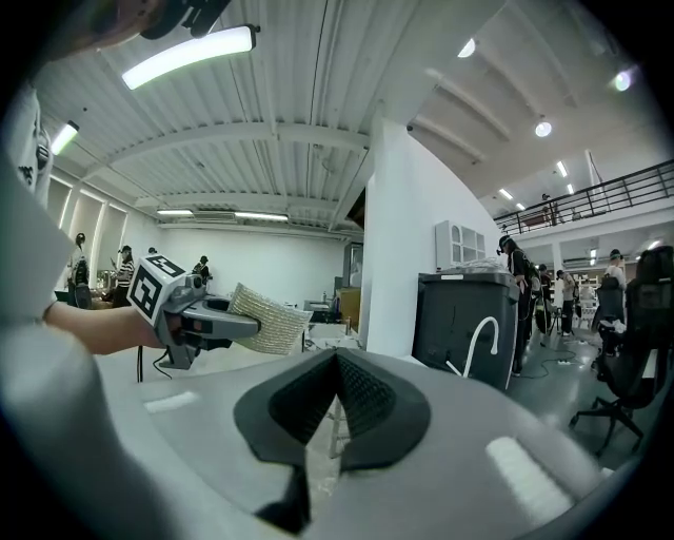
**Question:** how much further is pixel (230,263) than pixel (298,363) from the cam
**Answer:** Approximately 3.74 meters.

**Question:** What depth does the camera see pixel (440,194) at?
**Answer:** Estimated at 2.08 meters.

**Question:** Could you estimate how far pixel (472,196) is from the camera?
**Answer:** Around 2.29 meters.

